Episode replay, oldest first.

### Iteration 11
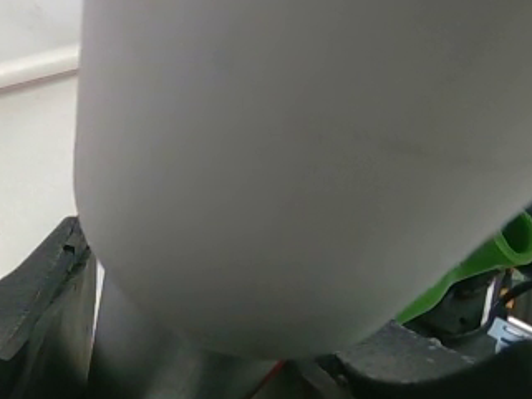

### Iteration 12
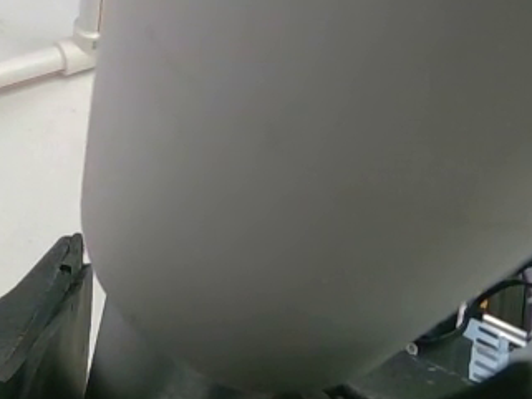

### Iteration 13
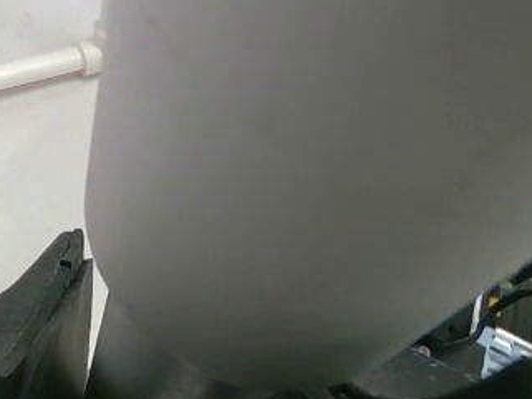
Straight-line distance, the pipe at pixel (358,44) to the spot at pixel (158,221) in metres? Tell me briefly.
About 0.033 metres, straight-line.
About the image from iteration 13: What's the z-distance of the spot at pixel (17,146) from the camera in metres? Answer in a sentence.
I'd estimate 0.501 metres.
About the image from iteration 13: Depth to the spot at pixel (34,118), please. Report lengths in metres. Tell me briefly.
Maybe 0.518 metres.
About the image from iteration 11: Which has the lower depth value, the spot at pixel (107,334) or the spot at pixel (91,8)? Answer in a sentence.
The spot at pixel (91,8) is closer.
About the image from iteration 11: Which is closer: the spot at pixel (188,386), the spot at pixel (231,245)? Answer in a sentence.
The spot at pixel (231,245) is closer.
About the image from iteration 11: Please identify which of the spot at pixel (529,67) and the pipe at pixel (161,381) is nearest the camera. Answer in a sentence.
The spot at pixel (529,67) is nearer the lens.
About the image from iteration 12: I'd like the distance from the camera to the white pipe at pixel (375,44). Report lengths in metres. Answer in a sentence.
It's about 0.047 metres away.
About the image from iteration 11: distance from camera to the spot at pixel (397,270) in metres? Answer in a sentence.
The depth is 0.068 metres.
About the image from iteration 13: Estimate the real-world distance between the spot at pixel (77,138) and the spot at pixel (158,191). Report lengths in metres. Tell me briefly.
About 0.476 metres apart.
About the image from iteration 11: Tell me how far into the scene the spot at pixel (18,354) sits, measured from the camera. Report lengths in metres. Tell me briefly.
Close to 0.071 metres.
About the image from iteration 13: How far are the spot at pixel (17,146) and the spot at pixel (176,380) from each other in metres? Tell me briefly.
Roughly 0.454 metres in a straight line.
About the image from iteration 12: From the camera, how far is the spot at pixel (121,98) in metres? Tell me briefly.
Looks like 0.066 metres.
